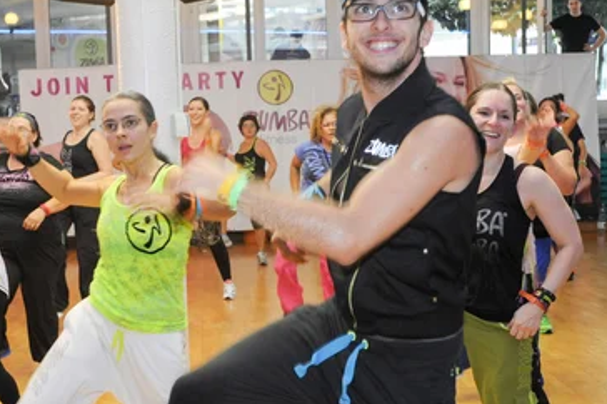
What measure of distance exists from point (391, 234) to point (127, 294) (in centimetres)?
141

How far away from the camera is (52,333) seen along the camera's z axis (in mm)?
6358

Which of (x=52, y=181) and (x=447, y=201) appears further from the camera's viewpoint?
(x=52, y=181)

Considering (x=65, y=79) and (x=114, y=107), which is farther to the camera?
(x=65, y=79)

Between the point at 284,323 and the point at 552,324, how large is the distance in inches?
237

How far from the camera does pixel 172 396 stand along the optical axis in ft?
8.51

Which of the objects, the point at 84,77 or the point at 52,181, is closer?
the point at 52,181

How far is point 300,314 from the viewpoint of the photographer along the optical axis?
106 inches

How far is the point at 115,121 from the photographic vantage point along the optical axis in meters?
3.68

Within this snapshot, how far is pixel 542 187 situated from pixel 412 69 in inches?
60.1

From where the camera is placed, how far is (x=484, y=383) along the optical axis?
12.8 ft

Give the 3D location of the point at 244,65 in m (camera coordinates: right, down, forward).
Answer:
(-0.81, -1.84, 13.98)

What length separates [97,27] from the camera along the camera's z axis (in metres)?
17.4

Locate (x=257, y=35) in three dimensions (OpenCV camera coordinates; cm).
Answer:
(-77, -276, 1724)

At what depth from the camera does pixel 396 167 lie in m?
2.37

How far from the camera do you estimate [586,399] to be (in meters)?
6.05

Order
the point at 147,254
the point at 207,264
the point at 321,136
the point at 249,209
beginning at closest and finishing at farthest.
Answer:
the point at 249,209
the point at 147,254
the point at 321,136
the point at 207,264

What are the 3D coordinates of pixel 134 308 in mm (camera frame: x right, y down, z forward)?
(-579, 362, 3479)

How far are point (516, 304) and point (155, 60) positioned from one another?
171 centimetres

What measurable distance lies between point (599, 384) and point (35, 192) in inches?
146

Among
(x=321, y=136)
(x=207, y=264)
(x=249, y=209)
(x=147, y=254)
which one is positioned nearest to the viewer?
(x=249, y=209)

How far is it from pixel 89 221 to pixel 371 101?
16.0 ft

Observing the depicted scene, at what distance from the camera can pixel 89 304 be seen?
359 centimetres
